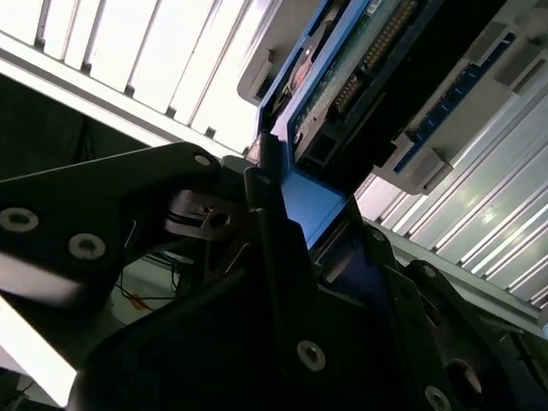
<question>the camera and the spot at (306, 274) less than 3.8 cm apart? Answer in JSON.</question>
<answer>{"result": false}</answer>
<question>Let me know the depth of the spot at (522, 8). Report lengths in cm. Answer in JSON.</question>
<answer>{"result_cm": 28.2}</answer>
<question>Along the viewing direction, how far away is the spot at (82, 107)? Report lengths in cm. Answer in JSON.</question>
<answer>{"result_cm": 33.6}</answer>
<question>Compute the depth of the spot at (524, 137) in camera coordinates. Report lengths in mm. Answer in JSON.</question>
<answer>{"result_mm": 345}</answer>
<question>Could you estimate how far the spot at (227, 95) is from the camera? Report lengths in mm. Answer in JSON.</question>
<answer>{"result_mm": 331}</answer>
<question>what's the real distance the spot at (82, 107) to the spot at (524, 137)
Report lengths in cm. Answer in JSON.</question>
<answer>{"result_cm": 40.7}</answer>
